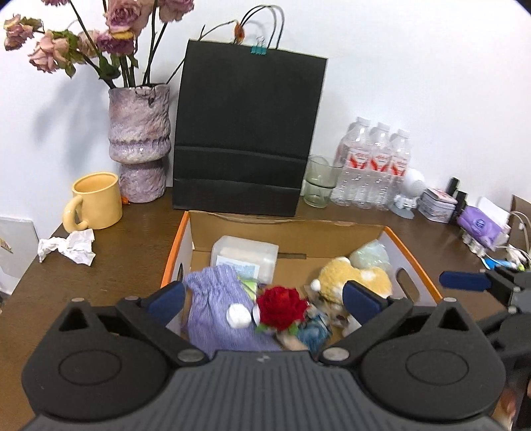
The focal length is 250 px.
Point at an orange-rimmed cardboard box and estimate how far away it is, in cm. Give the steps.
Pixel: (308, 244)
Endpoints: (301, 291), (306, 220)
Span in the image = √((306 - 301)² + (291 - 220)²) = 71 px
Physical span ≈ 10.8 cm
Distance = focal length × physical span / span in the image = 250 × 10.8 / 71 = 38.0 cm
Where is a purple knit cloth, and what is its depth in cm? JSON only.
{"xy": [216, 287], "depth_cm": 27.4}
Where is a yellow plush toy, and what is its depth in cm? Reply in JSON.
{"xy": [338, 271], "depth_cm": 31.2}
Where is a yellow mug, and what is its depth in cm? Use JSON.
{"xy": [96, 201], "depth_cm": 35.5}
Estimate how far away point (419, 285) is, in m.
0.295
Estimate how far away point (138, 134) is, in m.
0.391
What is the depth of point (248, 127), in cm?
42.6
